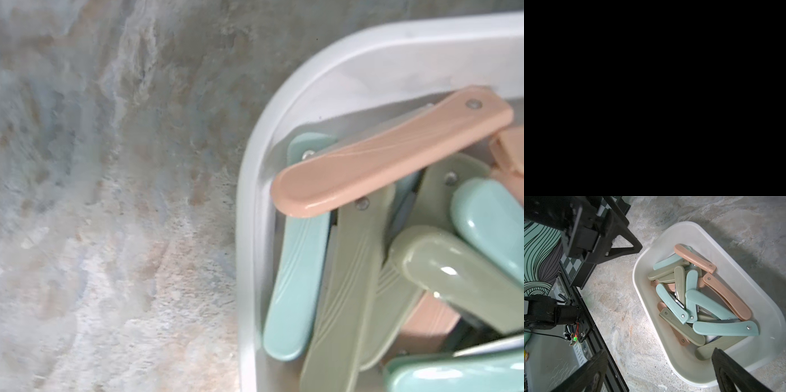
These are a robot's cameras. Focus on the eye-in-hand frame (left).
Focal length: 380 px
Operator: Depth reading at the pink knife at (390,152), in meters? Just the number.
Robot: 0.154
Operator: Please work out how wide the pink knife at (390,152) is. In meters, please. Just the number.
Robot: 0.021
Operator: What's the biggest dimension of the pink knife at (390,152), in meters? Just the number.
Robot: 0.101
